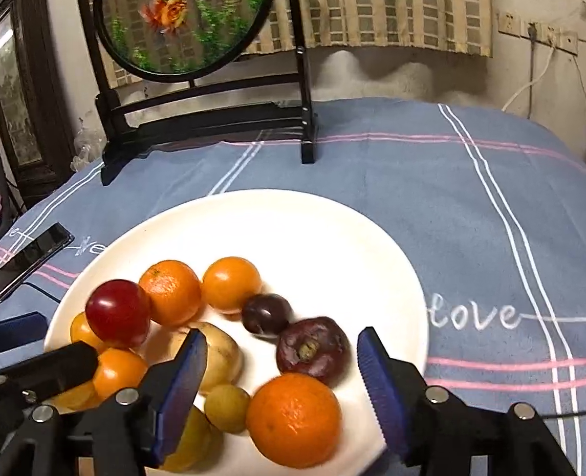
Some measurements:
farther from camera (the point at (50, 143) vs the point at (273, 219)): the point at (50, 143)
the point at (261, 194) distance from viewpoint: 27.1 centimeters
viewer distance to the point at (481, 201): 26.7 centimeters
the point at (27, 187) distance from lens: 134.7 centimeters
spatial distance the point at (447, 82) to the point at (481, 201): 82.6 centimeters
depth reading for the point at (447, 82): 85.8 centimeters
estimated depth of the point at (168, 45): 38.5 centimeters
